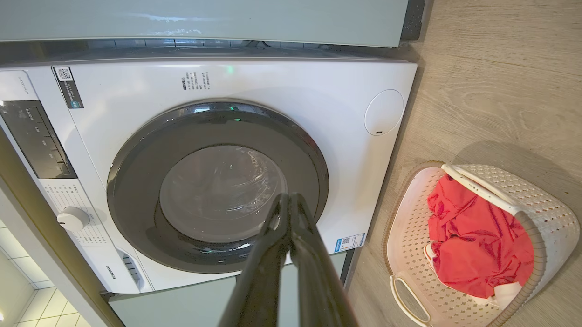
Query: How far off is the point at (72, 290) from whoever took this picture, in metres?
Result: Estimated at 0.519 m.
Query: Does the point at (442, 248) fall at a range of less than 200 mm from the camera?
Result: No.
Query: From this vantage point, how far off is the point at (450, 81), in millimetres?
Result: It's about 482 mm away.
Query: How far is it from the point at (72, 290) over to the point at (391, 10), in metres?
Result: Around 0.959 m.
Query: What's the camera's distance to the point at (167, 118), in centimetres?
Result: Roughly 39.4 cm.
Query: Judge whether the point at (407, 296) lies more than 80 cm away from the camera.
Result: No.
